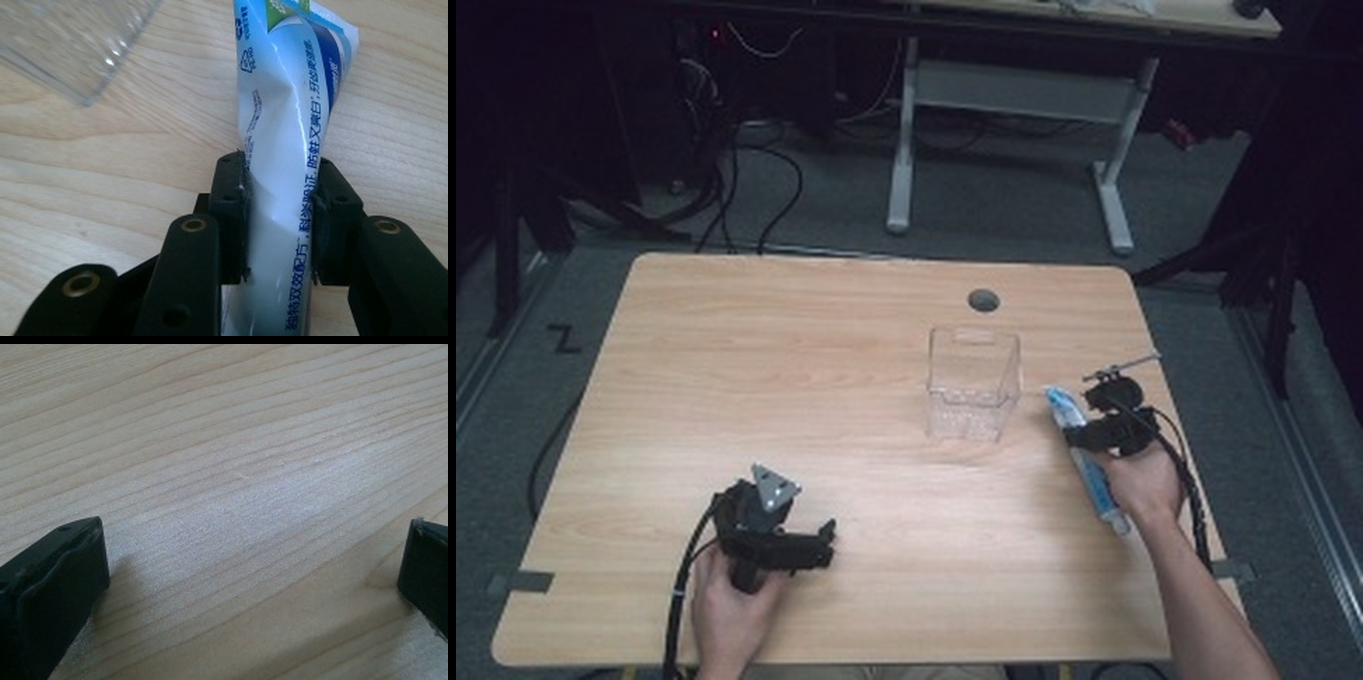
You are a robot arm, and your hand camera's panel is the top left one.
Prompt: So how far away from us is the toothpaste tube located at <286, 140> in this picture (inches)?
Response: 3 inches

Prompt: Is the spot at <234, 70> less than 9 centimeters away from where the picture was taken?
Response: no

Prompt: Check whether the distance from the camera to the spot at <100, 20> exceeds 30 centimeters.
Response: no

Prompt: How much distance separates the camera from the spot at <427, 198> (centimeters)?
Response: 12 centimeters

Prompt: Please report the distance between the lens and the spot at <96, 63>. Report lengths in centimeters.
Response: 14 centimeters

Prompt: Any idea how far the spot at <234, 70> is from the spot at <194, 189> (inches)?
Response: 2 inches

